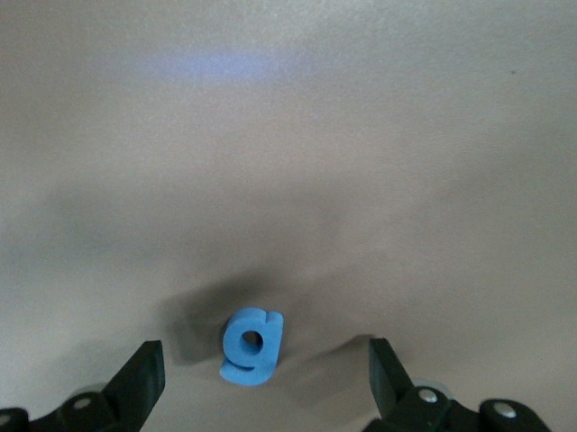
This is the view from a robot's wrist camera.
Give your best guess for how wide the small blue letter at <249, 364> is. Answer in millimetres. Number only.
23
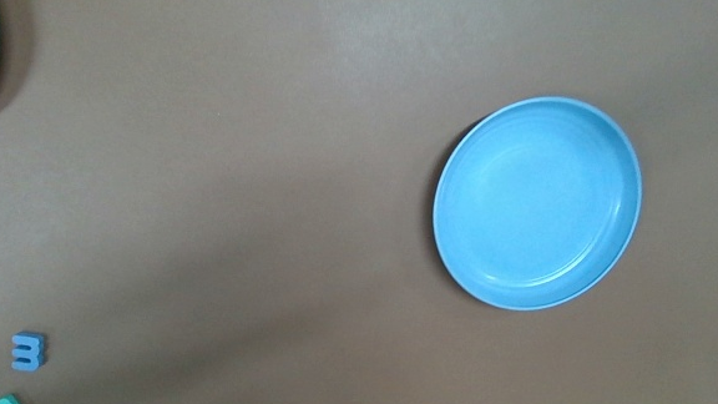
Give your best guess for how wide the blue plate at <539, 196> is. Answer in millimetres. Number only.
198
